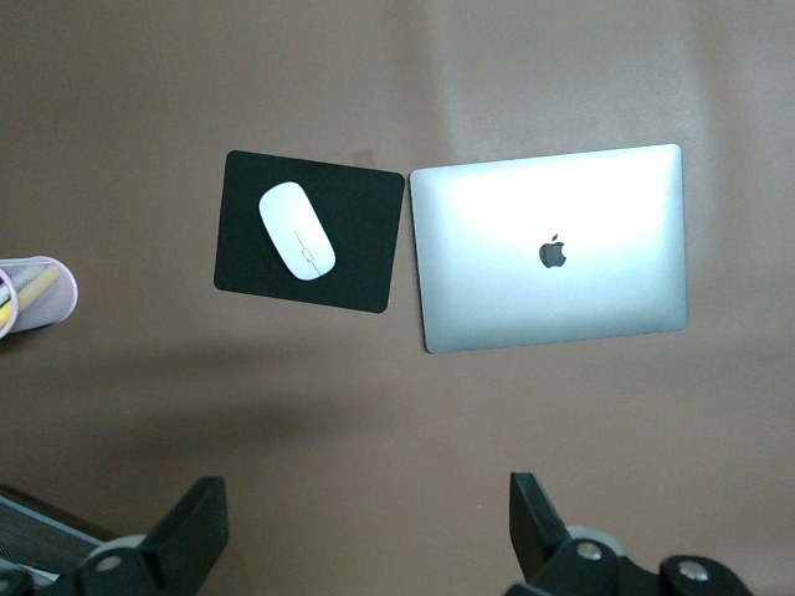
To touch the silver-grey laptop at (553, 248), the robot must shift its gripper 18.2 cm right, 9.0 cm up and 39.0 cm forward.
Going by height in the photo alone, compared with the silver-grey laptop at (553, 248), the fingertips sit lower.
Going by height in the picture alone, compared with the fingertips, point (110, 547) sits lower.
